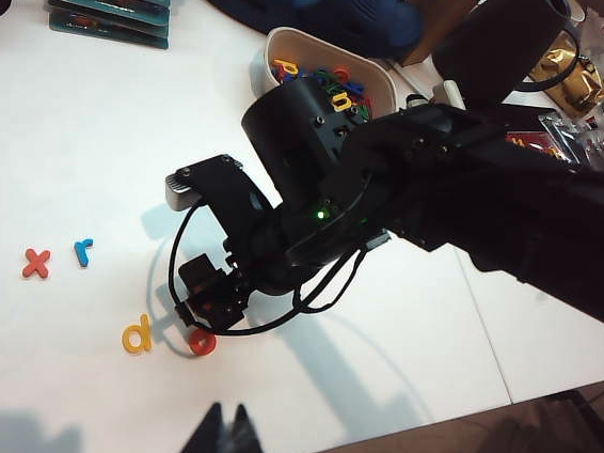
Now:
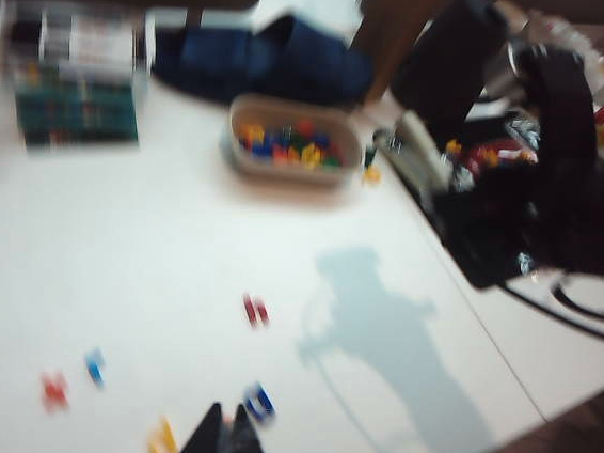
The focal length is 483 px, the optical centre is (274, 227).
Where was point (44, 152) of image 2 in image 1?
[67, 32]
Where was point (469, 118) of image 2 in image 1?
[505, 102]
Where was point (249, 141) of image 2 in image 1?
[280, 74]
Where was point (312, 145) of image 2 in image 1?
[343, 94]
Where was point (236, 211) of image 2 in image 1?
hidden
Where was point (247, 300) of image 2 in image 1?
hidden
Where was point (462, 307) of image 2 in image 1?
[458, 287]
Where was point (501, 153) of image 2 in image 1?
[529, 144]
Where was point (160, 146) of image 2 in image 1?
[188, 57]
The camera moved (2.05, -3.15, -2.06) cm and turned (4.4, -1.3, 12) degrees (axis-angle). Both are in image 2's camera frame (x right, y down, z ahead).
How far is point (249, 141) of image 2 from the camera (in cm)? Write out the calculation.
In image 1: (280, 74)
Lens distortion: small
Corrected for the turn = (280, 74) rotated by (-4.4, 1.3, -12) degrees = (263, 115)
Parallax in y = 115 − 141 = -26 px
Pixels from centre = 115 − 227 = -112 px
Depth = (focal length × move down − pixels from centre × move ahead) ÷ parallax = (483 × (-3.15) − (-112) × (-2.06)) ÷ (-26) = (-1521.45 − 230.72) ÷ (-26) = -1752.17 ÷ (-26) = 67.4 cm
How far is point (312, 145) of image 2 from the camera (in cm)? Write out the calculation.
In image 1: (343, 94)
Lens distortion: small
Corrected for the turn = (343, 94) rotated by (-4.4, 1.3, -12) degrees = (328, 120)
Parallax in y = 120 − 145 = -25 px
Pixels from centre = 120 − 227 = -107 px
Depth = (focal length × move down − pixels from centre × move ahead) ÷ parallax = (483 × (-3.15) − (-107) × (-2.06)) ÷ (-25) = (-1521.45 − 220.42) ÷ (-25) = -1741.87 ÷ (-25) = 69.7 cm
